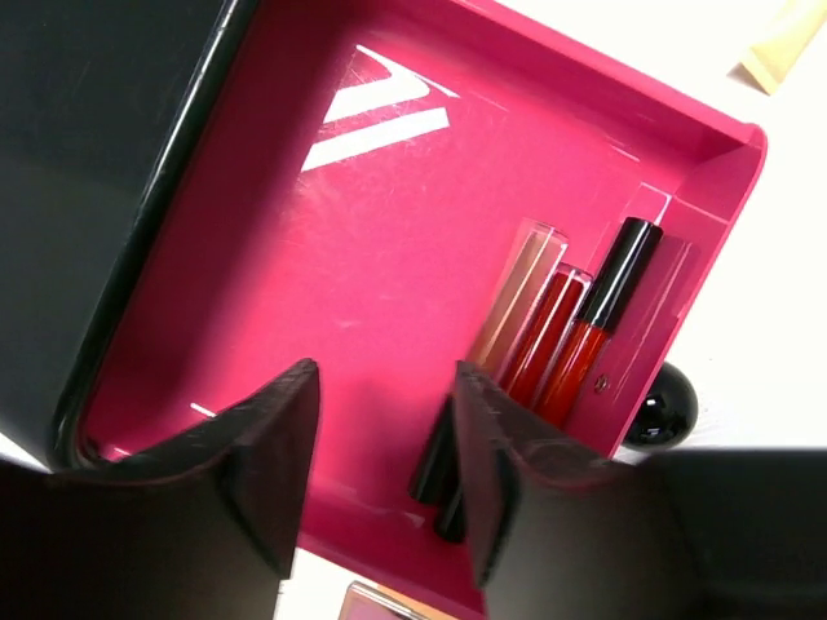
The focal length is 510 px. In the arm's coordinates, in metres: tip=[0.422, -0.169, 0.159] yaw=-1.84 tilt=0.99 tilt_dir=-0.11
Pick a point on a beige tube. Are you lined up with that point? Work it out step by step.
Beige tube: at (770, 58)
Going straight down, the gripper lands at: (408, 369)
Offset right in the picture ≈ 0.162 m
Offset up in the picture ≈ 0.155 m
Picture right, in the arm's axes = (cos(yaw), sin(yaw)) = (cos(-1.84), sin(-1.84)) = (-0.266, -0.964)
Picture up, in the arm's axes = (-sin(yaw), cos(yaw)) = (0.964, -0.266)
Move = offset right × picture right + offset up × picture up = 0.162 × (-0.266, -0.964) + 0.155 × (0.964, -0.266) = (0.106, -0.197) m
Target = tip + move = (0.422, -0.169) + (0.106, -0.197) = (0.528, -0.366) m
Distance to move = √(0.106² + (-0.197)²) = 0.224 m
Lined up (within 0.02 m)? 0.224 ≥ 0.02, so no
